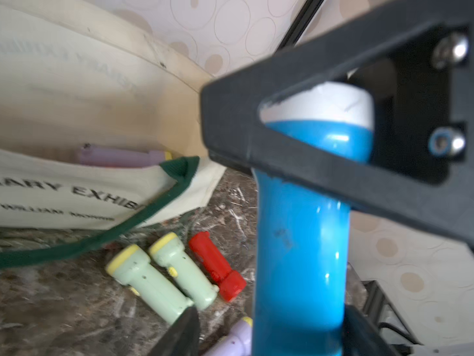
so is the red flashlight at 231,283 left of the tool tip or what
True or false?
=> true
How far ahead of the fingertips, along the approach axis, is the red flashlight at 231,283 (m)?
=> 0.201 metres
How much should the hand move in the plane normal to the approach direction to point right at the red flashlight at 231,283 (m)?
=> left by 0.062 metres; down by 0.200 metres
